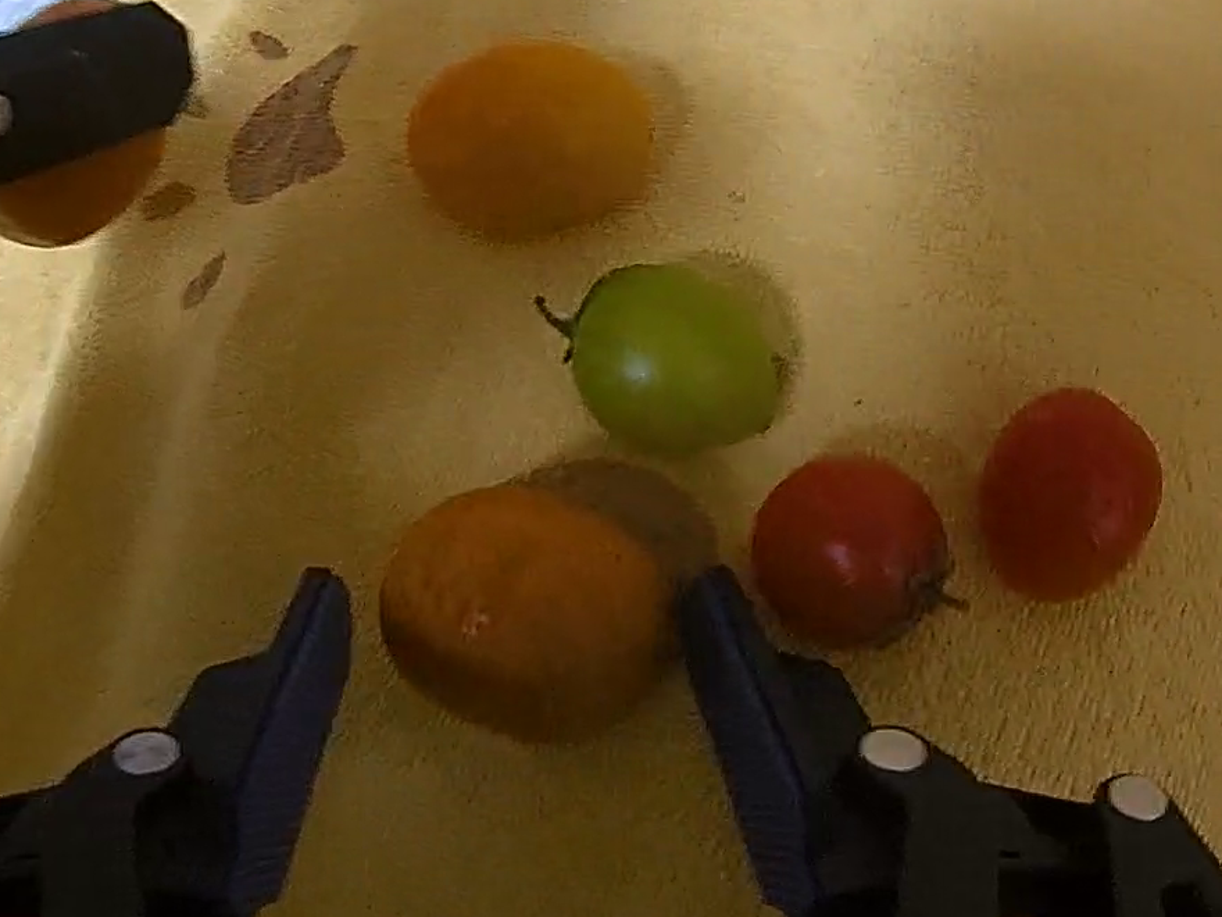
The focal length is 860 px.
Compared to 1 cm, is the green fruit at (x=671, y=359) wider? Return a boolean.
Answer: true
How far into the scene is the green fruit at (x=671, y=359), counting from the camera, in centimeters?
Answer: 11.9
